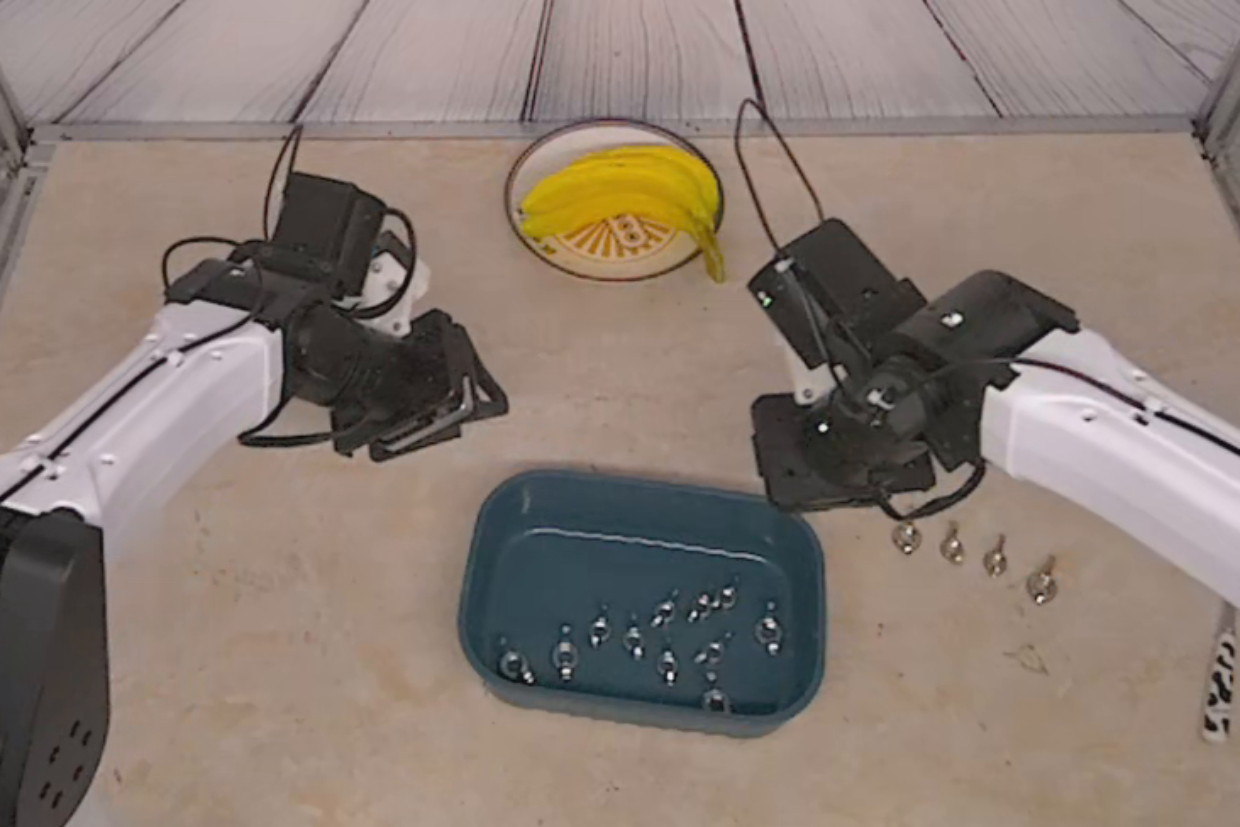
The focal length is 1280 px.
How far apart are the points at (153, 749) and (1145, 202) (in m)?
0.958
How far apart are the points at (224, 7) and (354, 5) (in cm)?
11.9
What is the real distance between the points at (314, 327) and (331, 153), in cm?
57.1
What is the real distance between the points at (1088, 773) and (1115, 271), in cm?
44.8
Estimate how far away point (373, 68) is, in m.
1.223
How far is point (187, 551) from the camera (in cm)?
96.7
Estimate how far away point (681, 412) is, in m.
1.034
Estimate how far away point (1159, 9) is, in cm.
117.5
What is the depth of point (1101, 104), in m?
1.264
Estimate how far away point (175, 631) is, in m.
0.919
